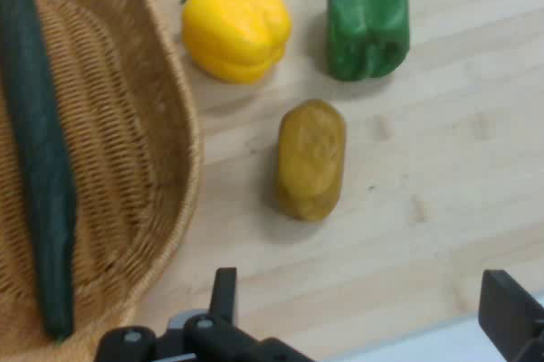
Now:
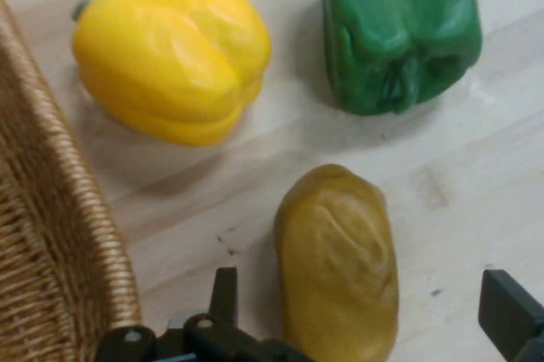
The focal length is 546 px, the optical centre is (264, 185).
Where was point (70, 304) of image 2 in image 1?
[156, 165]
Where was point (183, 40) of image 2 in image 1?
[242, 16]
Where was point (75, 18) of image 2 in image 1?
[183, 2]
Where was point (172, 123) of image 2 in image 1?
[229, 64]
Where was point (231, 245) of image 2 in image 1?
[252, 147]
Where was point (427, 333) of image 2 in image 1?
[363, 209]
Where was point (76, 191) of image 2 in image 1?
[177, 82]
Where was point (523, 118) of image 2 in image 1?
[442, 93]
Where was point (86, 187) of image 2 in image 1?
[183, 81]
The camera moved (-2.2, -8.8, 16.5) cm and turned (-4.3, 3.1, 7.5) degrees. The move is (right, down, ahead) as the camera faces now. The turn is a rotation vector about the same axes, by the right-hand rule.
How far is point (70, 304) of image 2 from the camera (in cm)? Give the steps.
In image 1: (156, 165)
Lens distortion: small
Without the rotation = (156, 165) rotated by (4.3, -3.1, -7.5) degrees = (120, 140)
Disparity in y = 140 − 304 = -164 px
Pixels from centre = 140 − 185 = -45 px
Depth = (focal length × move down − pixels from centre × move ahead) ÷ disparity = (546 × (-8.8) − (-45) × 16.5) ÷ (-164) = (-4804.8 − (-742.5)) ÷ (-164) = -4062.3 ÷ (-164) = 24.8 cm
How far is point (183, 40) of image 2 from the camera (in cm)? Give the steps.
In image 1: (242, 16)
Lens distortion: small
Without the rotation = (242, 16) rotated by (4.3, -3.1, -7.5) degrees = (186, -24)
Disparity in y = -24 − 40 = -64 px
Pixels from centre = -24 − 185 = -209 px
Depth = (focal length × move down − pixels from centre × move ahead) ÷ disparity = (546 × (-8.8) − (-209) × 16.5) ÷ (-64) = (-4804.8 − (-3448.5)) ÷ (-64) = -1356.3 ÷ (-64) = 21.2 cm
